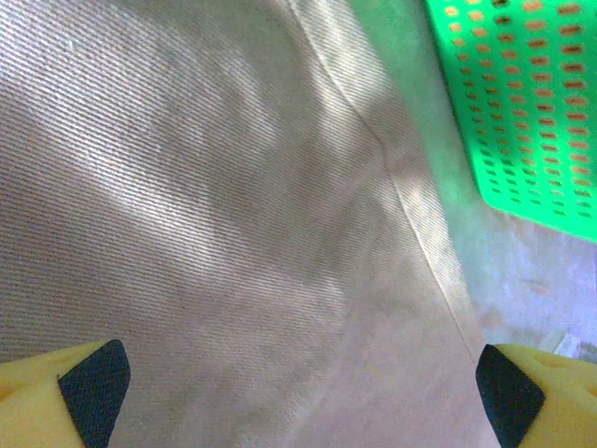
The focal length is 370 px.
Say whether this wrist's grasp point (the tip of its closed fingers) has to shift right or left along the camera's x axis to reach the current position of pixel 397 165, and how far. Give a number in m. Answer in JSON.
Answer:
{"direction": "right", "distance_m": 0.051}

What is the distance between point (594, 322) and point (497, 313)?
36.1 centimetres

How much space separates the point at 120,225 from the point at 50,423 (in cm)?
6.1

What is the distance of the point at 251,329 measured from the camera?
0.500 feet

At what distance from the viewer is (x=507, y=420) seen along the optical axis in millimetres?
81

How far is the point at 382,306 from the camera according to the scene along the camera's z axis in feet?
0.676

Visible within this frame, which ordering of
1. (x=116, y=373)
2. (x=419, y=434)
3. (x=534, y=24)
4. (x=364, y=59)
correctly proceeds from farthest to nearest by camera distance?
(x=419, y=434)
(x=364, y=59)
(x=534, y=24)
(x=116, y=373)

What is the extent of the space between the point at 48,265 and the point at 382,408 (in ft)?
0.659

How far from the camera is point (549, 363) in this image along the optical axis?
0.077 metres

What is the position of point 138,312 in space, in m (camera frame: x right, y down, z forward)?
(-0.054, 0.030, 0.122)

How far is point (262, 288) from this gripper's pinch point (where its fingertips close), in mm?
59

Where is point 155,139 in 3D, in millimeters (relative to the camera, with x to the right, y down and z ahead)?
(-46, -27, 116)

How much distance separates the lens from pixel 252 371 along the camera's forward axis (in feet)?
0.513

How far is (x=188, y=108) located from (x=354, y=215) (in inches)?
3.65

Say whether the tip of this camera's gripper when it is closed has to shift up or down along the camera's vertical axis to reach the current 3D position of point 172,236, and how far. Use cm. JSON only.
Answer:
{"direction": "up", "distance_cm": 2.5}

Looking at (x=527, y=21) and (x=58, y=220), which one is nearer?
(x=58, y=220)

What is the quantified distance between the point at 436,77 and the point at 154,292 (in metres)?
0.177

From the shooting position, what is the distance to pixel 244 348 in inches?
5.99

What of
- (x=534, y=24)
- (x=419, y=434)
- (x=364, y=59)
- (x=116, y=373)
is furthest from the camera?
(x=419, y=434)

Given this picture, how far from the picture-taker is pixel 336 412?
19.7 centimetres

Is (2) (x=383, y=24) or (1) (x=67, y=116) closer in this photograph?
(1) (x=67, y=116)

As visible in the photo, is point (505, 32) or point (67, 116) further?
point (505, 32)

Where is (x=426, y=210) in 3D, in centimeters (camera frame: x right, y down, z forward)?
(7.6, -0.8, 21.6)

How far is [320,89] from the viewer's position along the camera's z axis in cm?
15.3

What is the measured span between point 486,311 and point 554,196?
136 mm

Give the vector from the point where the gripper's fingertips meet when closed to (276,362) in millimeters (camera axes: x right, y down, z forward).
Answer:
(-11, 33, 69)

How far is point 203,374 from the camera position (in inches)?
5.59
